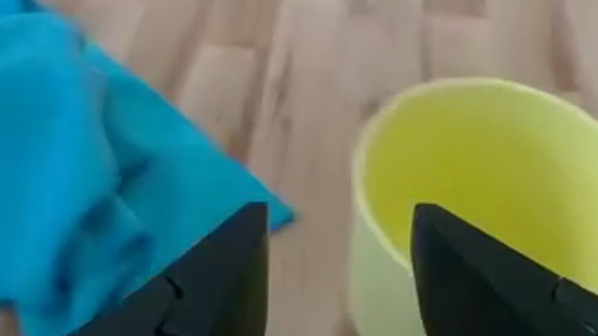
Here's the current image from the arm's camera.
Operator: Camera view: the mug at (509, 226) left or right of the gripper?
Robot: right
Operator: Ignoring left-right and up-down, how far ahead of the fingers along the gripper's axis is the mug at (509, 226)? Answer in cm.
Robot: 9.0 cm
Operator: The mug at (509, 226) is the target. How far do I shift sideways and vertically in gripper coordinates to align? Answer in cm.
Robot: 6.7 cm to the right and 4.9 cm down
